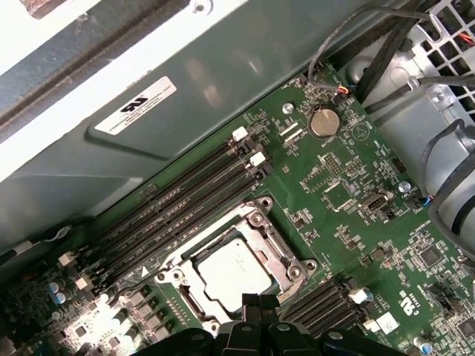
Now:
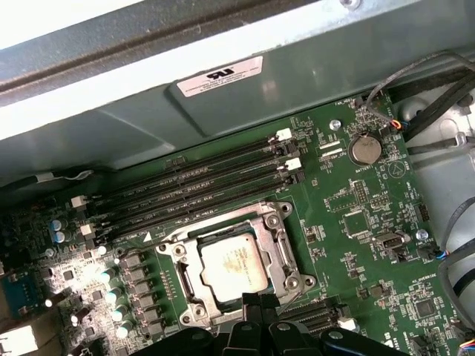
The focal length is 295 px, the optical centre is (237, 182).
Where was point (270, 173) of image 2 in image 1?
[240, 174]
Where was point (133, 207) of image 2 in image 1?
[121, 247]
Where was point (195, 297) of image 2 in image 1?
[207, 315]
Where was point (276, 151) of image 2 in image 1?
[239, 151]
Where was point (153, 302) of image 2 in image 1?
[168, 332]
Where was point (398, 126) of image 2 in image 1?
[346, 91]
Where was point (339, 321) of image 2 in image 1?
[350, 295]
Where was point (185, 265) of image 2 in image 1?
[188, 287]
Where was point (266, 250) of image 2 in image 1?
[259, 249]
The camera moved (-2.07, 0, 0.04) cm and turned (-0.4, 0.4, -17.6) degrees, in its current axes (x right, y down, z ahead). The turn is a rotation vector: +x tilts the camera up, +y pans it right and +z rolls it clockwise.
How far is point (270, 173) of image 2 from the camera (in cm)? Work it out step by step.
Same point in image 1: (240, 174)
Lens distortion: small
Corrected for the turn = (240, 174) rotated by (0.4, -0.4, 17.6) degrees = (241, 173)
Shift in x = 241 - 270 = -29 px
Pixels from centre = 241 - 237 = 4 px
Depth = (focal length * move right - pixels from centre * move ahead) / shift = (295 * (-2.07) - 4 * 0.04) / (-29) = (-610.65 - 0.16) / (-29) = -610.81 / (-29) = 21.1 cm
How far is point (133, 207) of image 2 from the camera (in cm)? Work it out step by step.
Same point in image 1: (121, 247)
Lens distortion: small
Corrected for the turn = (121, 247) rotated by (0.4, -0.4, 17.6) degrees = (105, 207)
Shift in x = 105 - 133 = -28 px
Pixels from centre = 105 - 237 = -132 px
Depth = (focal length * move right - pixels from centre * move ahead) / shift = (295 * (-2.07) - (-132) * 0.04) / (-28) = (-610.65 - (-5.28)) / (-28) = -605.37 / (-28) = 21.6 cm
